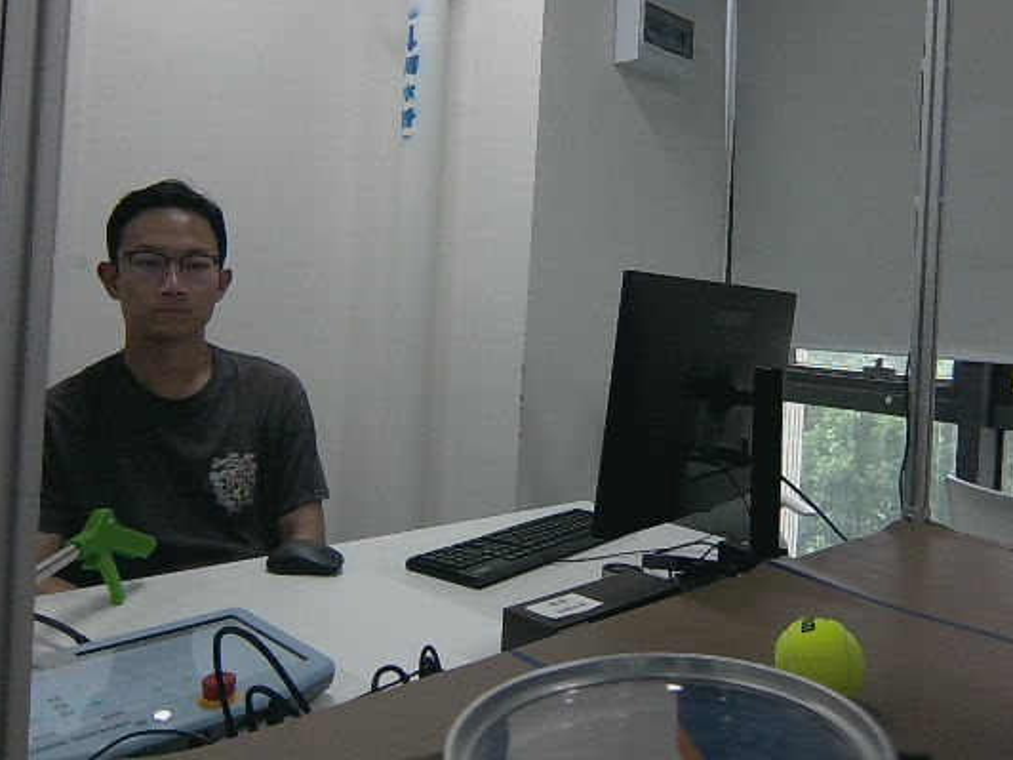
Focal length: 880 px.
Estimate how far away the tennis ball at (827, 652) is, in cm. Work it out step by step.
True span ≈ 6.7 cm
Endpoints: (781, 633), (866, 668)
Apparent span = √((866 - 781)² + (668 - 633)²) = 92 px
Depth = focal length · true span / apparent span = 880 · 6.7 / 92 = 64.1 cm
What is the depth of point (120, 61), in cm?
219.9
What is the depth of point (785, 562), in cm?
107.1
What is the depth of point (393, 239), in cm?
260.2
